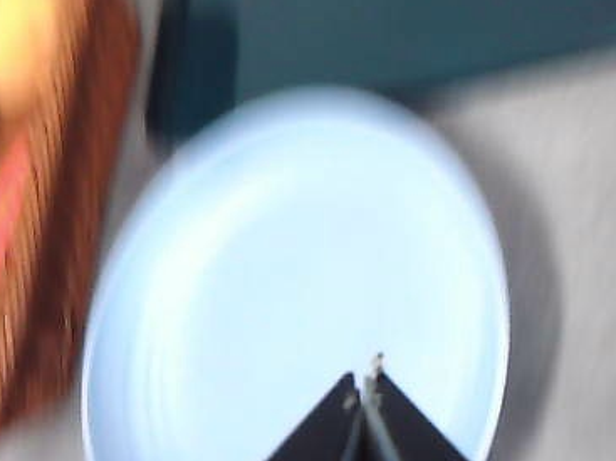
1. Estimate the real-world distance between point (168, 376) and point (519, 108). I need it in metres. No need to be exact.
0.19 m
2. What's the as-the-crow-flies distance from point (296, 0) to point (261, 418)? I need it in metres. No need to be exact.
0.19 m
3. How far does the camera sit from point (296, 0)? I need it in metres. No need to be exact.
0.36 m
